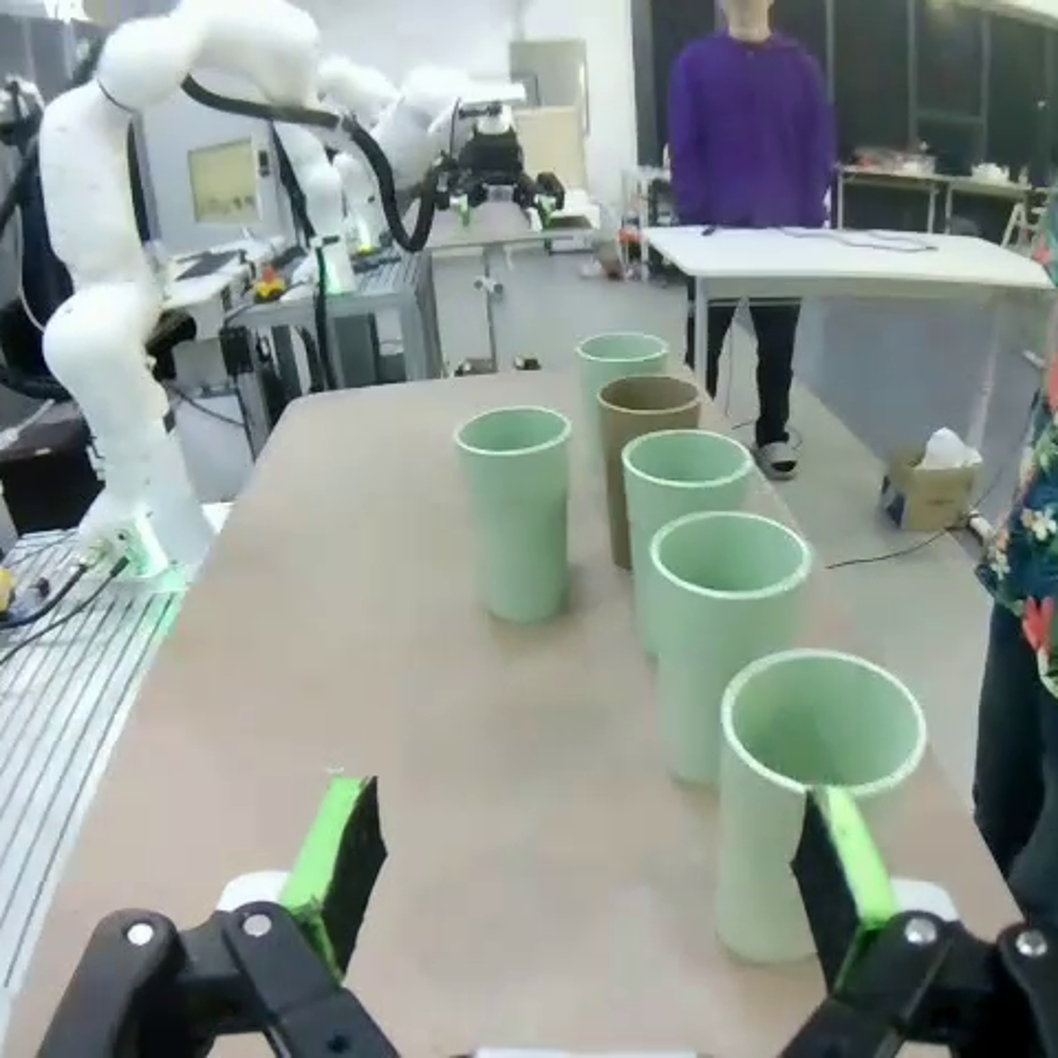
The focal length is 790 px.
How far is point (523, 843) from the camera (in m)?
0.462
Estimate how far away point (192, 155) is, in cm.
311.2
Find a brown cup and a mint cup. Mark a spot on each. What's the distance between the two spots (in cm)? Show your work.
Brown cup: pixel (662, 397), depth ≈ 66.5 cm
Mint cup: pixel (516, 594), depth ≈ 63.6 cm
Offset across the image ≈ 20.9 cm
Depth offset = 66.5 - 63.6 = 2.9 cm
Straight-line distance = √(offset across the image² + depth offset²) = √(20.9² + 2.9²) = 21.1 cm
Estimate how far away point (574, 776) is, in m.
0.506
